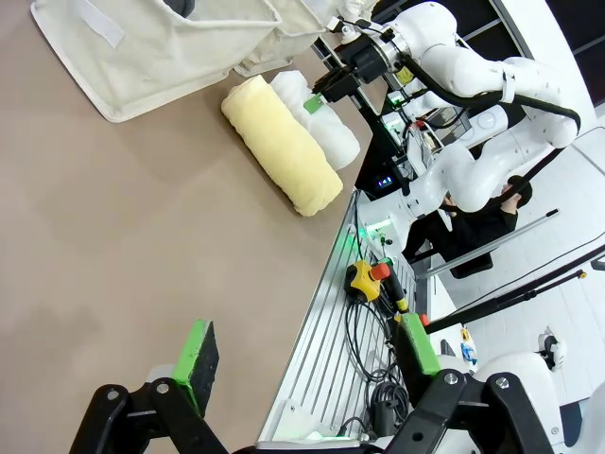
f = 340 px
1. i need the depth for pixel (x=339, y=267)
Approx. 84.2 cm.
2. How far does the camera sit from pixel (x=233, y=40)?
Approx. 36.0 cm.
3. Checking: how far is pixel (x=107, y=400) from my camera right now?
Approx. 8.7 cm.
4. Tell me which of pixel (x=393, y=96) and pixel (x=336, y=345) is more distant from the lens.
Pixel (x=393, y=96).
